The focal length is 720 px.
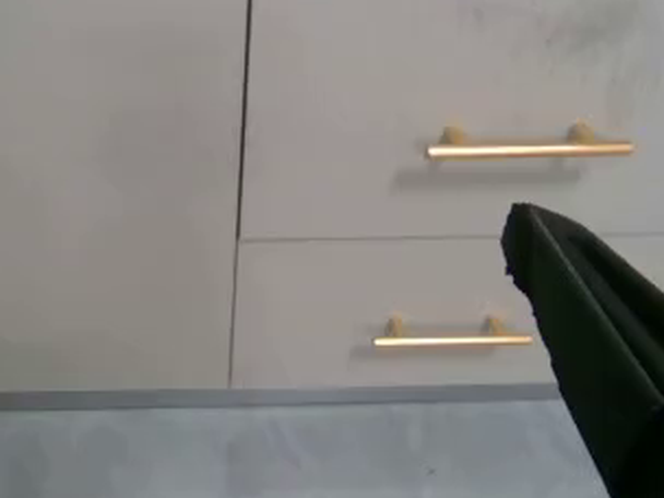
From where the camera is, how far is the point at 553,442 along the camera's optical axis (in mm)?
845

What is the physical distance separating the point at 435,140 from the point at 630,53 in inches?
5.70

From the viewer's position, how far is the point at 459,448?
81.6 cm

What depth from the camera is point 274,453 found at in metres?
0.77

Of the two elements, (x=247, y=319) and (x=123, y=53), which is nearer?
(x=123, y=53)

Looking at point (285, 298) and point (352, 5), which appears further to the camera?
point (285, 298)

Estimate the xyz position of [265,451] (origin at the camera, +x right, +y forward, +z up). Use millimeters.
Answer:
(-73, 767, -216)

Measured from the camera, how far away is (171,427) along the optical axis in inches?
30.13

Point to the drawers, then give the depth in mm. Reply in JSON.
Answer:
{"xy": [479, 108], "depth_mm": 580}

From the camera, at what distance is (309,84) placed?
1.751 ft

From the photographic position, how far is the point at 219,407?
2.602ft

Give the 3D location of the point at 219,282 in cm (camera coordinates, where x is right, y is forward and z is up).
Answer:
(-11.3, 70.3, -3.4)

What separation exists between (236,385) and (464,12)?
1.631 feet

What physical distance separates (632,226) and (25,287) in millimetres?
582

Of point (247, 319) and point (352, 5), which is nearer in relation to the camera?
point (352, 5)

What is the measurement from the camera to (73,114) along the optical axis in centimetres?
52.2

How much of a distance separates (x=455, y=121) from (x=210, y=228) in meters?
0.23

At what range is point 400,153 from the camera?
608 millimetres
